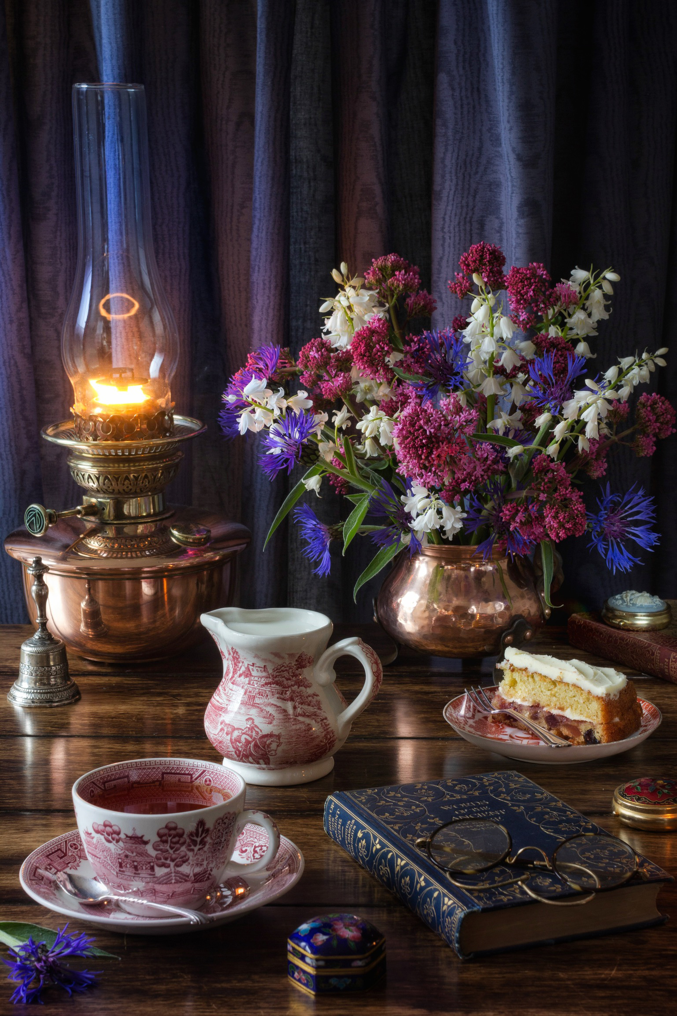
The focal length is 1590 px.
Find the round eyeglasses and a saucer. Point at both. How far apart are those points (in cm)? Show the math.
Round eyeglasses: at (564, 861), depth ≈ 82.6 cm
Saucer: at (161, 924), depth ≈ 79.4 cm
Difference in the image plane ≈ 20.7 cm
Depth difference = 82.6 - 79.4 = 3.2 cm
Straight-line distance = sqrt(difference in the image plane^2 + depth difference^2) = sqrt(20.7^2 + 3.2^2) = 20.9 cm
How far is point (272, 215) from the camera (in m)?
1.42
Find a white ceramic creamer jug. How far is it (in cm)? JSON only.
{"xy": [281, 694], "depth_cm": 98.2}
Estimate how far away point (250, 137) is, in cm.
145.6
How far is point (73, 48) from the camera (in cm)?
144.6
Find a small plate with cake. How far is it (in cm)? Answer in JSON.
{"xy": [557, 711], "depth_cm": 106.5}
